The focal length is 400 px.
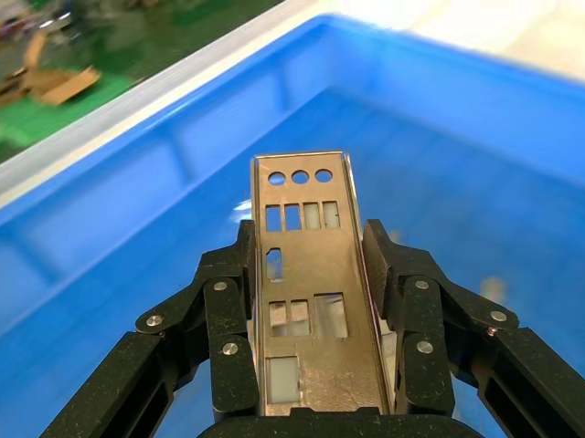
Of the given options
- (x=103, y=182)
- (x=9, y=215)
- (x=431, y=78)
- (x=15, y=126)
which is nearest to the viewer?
(x=9, y=215)

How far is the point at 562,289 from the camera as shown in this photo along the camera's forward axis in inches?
9.69

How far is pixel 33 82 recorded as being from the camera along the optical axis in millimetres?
1813

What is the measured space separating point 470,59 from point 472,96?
1.10 inches

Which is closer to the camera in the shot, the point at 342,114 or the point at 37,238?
the point at 37,238

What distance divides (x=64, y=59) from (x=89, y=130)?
2.731 meters

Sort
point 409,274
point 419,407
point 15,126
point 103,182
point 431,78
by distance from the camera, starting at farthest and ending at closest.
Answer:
1. point 15,126
2. point 431,78
3. point 103,182
4. point 409,274
5. point 419,407

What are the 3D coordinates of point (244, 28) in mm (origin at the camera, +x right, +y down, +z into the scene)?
(-55, -216, 450)

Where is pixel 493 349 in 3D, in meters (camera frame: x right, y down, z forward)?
(0.050, 0.033, 0.099)

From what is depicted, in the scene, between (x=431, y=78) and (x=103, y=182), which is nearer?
(x=103, y=182)

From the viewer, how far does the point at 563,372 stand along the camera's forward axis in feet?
0.282

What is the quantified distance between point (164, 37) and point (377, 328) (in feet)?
9.492

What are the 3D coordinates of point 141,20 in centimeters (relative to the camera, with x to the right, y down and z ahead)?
(-110.1, -144.6, 286.5)

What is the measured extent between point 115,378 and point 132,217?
0.216 m

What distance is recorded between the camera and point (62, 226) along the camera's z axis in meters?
0.246

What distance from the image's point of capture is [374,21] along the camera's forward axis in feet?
1.599

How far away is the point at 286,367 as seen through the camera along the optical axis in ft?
0.445

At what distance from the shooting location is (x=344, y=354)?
13.6 centimetres

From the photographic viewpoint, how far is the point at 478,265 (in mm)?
260

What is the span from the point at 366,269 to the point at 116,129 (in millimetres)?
288

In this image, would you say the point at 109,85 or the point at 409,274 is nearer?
the point at 409,274

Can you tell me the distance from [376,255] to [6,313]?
0.235 m

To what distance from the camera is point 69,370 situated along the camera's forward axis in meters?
0.228
